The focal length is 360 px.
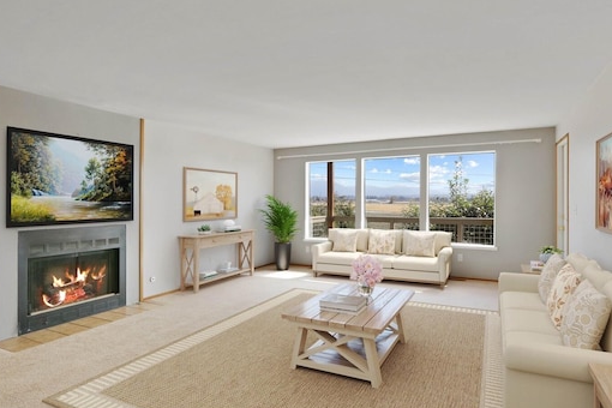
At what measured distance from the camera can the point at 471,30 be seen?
2.21 m

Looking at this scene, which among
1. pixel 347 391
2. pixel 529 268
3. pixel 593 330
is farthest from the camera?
pixel 529 268

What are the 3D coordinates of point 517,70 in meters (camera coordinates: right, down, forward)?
(1.74, -1.10, 2.88)

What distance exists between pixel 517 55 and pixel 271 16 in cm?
182

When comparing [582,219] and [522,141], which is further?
[522,141]

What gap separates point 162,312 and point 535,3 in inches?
178

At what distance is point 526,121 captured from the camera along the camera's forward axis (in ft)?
15.8

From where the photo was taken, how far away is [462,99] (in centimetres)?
375

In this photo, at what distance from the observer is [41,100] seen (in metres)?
3.87

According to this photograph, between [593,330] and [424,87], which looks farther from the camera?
[424,87]

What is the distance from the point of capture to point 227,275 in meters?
6.00

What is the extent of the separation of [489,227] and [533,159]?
1275 millimetres

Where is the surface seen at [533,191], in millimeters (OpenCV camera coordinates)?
(3470, -196, 5353)

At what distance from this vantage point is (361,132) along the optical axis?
5724 mm

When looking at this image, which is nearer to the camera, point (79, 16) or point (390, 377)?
point (79, 16)

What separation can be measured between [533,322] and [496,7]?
2.21 meters

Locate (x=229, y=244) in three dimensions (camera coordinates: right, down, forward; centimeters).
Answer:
(-126, 67, 622)

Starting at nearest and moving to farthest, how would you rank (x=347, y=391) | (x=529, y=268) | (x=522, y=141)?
(x=347, y=391)
(x=529, y=268)
(x=522, y=141)

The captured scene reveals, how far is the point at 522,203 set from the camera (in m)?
5.44

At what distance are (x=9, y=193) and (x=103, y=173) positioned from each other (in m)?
0.98

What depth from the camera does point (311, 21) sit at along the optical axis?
2163mm

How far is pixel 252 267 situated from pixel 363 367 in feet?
13.2

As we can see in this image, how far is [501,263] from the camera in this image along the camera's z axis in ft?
18.5
